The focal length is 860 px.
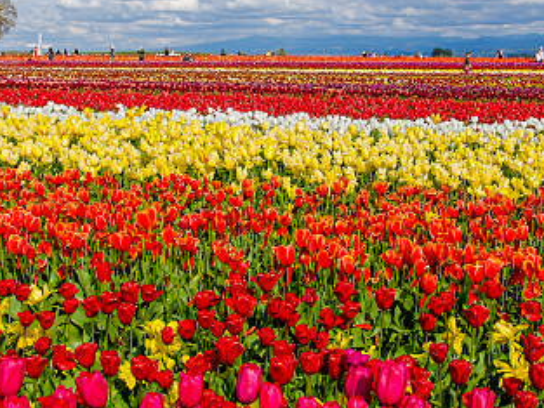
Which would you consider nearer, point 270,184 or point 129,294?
point 129,294

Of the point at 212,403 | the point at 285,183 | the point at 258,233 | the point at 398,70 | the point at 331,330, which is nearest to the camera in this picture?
the point at 212,403

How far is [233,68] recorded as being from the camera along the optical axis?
135 feet

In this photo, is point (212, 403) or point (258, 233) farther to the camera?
point (258, 233)

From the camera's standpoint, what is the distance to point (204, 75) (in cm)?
3376

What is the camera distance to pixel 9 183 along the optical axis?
6281mm

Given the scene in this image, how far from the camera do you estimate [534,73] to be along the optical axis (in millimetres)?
38847

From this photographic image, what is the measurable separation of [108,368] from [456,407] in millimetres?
1316

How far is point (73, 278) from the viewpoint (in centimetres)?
462

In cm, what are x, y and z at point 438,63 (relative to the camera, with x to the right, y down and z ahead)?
(939, -794, 4878)

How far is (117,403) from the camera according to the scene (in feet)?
9.96

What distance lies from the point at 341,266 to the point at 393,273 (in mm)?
669

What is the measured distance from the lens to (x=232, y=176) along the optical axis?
888 cm

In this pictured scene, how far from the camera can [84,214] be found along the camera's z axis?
17.0ft

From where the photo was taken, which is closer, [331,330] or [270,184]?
[331,330]

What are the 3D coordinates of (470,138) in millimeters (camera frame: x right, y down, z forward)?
(2528, -846, 11101)

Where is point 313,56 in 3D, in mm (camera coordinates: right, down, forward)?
(3117, -11072, 64521)

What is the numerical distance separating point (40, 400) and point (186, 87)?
20.0m

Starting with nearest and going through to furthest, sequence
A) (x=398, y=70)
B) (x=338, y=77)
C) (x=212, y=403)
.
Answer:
(x=212, y=403) < (x=338, y=77) < (x=398, y=70)

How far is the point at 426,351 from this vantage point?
3.52 meters

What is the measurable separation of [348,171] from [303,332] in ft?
15.1

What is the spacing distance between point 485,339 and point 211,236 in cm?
202

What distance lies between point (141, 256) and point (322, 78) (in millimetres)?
27904
